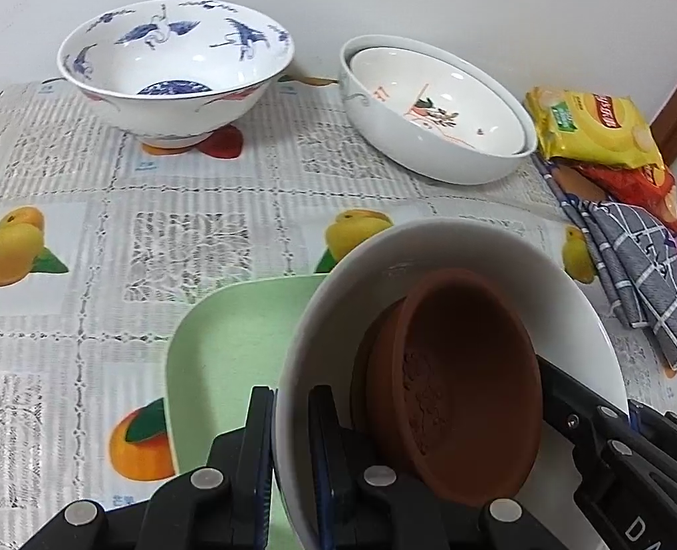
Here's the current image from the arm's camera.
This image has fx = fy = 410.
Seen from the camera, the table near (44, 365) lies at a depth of eighteen centimetres.
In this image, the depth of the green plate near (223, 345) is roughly twenty centimetres.
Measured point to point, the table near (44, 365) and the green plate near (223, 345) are eleven centimetres apart.
